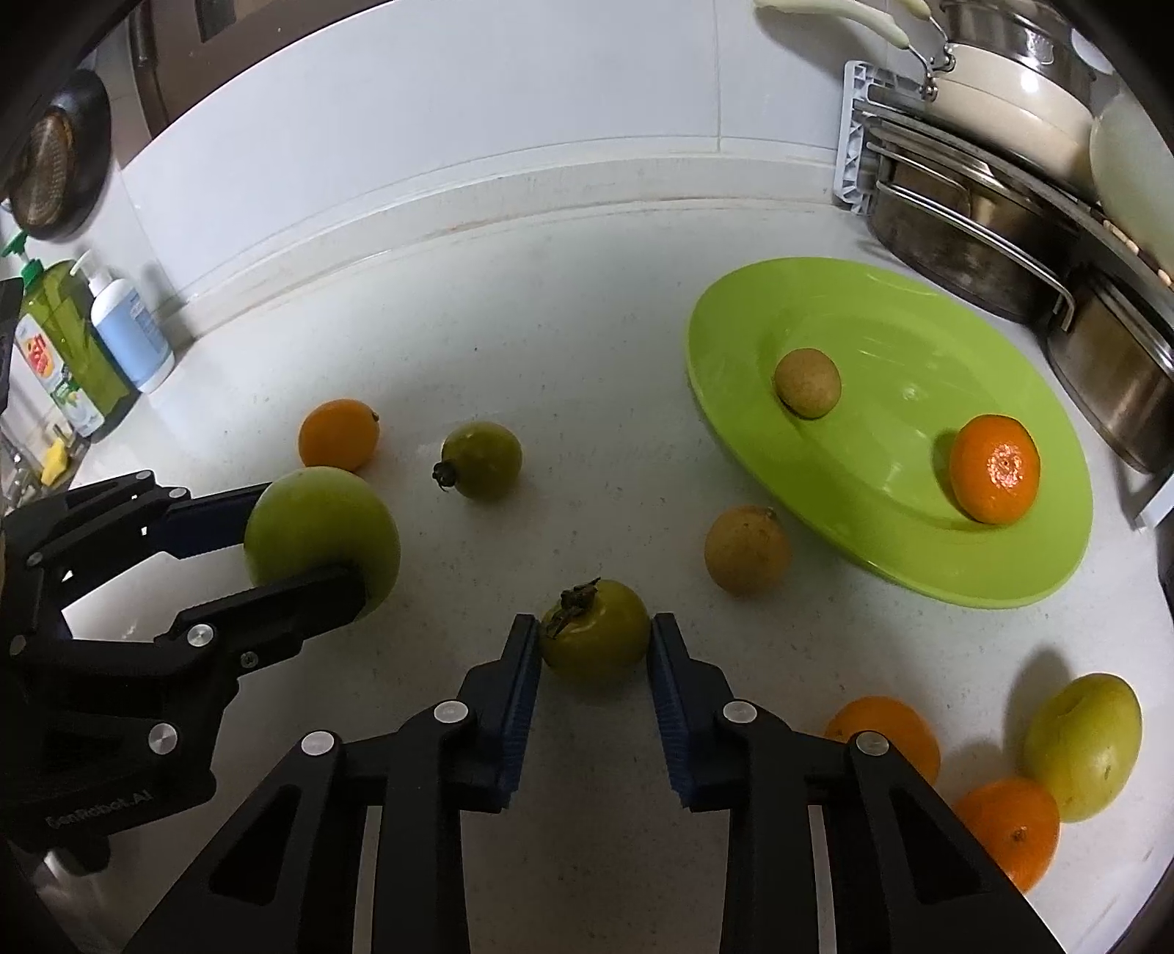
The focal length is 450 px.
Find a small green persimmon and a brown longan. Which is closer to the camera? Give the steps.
Small green persimmon: at (596, 637), depth ≈ 10.4 cm
Brown longan: at (808, 381), depth ≈ 15.1 cm
Compare the depths: 10.4 < 15.1
Closer: small green persimmon
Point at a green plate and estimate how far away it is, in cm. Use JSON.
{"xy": [910, 345], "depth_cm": 19.4}
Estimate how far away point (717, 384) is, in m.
0.162
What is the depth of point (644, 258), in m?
0.268
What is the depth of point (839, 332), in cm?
20.1
